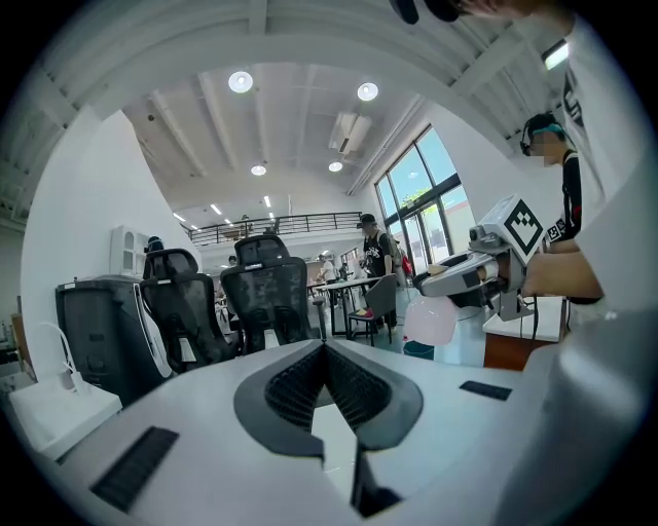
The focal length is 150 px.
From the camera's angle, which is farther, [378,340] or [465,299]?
[378,340]

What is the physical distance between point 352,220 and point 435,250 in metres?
3.295

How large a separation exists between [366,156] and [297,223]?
349.8 cm

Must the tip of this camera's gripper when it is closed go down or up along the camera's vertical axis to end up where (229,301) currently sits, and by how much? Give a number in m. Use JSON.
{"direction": "down", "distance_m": 0.171}

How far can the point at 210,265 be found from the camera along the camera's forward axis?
5.104 m

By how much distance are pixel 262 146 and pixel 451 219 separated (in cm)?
601.8

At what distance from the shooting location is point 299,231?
559.4cm

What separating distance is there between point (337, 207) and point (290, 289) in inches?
226.21

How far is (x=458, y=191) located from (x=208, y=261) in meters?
7.833

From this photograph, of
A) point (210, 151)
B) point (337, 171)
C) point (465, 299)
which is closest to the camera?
point (465, 299)

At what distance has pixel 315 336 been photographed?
92.8 centimetres

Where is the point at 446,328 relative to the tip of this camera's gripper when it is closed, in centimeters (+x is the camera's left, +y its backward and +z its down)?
(-15.1, -5.6, 3.2)

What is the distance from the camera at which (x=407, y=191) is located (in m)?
4.343

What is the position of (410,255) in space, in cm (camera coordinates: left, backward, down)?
(-277.7, -471.1, -28.0)

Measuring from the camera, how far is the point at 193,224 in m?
4.990

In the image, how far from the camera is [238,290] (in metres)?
0.809

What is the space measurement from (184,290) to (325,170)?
6.370 m

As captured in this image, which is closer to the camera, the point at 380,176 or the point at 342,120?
the point at 342,120

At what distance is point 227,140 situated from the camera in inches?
143.81

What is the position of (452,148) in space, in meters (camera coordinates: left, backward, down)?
(-2.763, -2.341, -2.519)

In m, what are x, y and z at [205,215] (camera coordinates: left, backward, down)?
(4.735, -5.056, -1.914)

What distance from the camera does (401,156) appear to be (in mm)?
4144

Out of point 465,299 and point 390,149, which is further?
point 390,149

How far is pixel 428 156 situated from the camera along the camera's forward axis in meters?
3.318

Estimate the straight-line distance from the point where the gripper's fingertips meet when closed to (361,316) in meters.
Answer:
1.509

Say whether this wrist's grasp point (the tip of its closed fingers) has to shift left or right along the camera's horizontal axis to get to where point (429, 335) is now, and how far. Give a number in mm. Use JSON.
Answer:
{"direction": "right", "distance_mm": 130}

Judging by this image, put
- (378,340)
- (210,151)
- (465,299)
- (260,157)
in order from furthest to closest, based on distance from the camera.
(260,157) > (210,151) > (378,340) > (465,299)
